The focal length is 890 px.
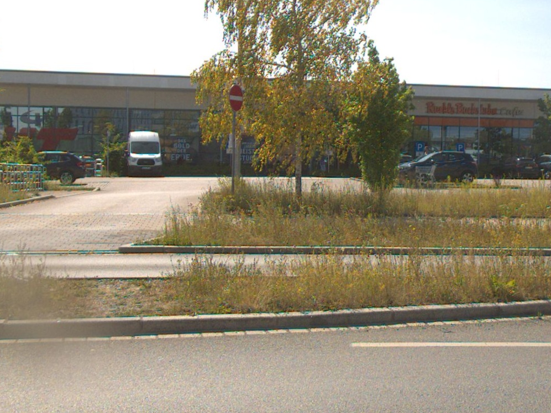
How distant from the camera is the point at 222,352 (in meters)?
6.73

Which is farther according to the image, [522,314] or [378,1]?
[378,1]

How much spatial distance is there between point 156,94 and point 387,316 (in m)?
60.3

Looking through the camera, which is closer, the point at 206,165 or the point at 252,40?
the point at 252,40

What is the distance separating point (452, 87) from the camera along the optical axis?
6501cm

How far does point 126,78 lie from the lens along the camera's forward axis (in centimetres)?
6180

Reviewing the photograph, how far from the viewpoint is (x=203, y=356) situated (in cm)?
664

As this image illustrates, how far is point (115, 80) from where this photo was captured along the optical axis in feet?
202

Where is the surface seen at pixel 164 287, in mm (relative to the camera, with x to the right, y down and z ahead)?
(-1095, 772, 9111)

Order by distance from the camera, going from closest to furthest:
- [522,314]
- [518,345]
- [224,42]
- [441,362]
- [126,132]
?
[441,362], [518,345], [522,314], [224,42], [126,132]

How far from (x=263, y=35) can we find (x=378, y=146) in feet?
21.0

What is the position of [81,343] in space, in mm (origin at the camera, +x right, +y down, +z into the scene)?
(-1477, 999, 7062)

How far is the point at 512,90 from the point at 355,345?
62.0 m

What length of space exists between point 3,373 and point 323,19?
1883 cm

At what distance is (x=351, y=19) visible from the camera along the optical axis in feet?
73.1

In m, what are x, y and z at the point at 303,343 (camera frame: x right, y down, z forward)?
(0.22, 1.01, 6.97)

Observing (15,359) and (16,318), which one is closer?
(15,359)

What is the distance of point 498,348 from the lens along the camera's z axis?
21.9 ft

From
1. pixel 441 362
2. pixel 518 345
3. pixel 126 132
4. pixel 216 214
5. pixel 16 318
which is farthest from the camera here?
pixel 126 132

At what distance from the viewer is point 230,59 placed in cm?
2177

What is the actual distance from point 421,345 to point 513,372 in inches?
37.0

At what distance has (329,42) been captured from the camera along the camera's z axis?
2131 centimetres

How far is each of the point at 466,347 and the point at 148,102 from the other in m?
61.2
